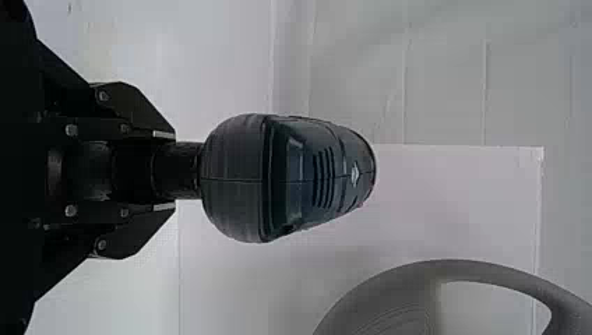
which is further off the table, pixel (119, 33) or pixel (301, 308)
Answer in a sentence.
The one that's higher is pixel (119, 33).

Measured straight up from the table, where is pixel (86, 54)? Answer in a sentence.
Relative to the table, the height of pixel (86, 54) is 5.3 inches.

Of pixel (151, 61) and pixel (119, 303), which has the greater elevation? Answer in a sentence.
Of pixel (151, 61) and pixel (119, 303), pixel (119, 303) is higher.

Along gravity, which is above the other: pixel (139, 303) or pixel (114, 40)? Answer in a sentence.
The one that's higher is pixel (114, 40).

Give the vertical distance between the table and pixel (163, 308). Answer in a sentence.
Measured up from the table, pixel (163, 308) is at 1.0 inches.

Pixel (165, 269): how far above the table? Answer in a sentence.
Measured up from the table, pixel (165, 269) is at 0.9 inches.

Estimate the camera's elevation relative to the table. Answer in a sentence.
The camera is 13.5 inches above the table.

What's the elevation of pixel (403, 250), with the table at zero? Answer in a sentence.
Measured up from the table, pixel (403, 250) is at 0.0 inches.

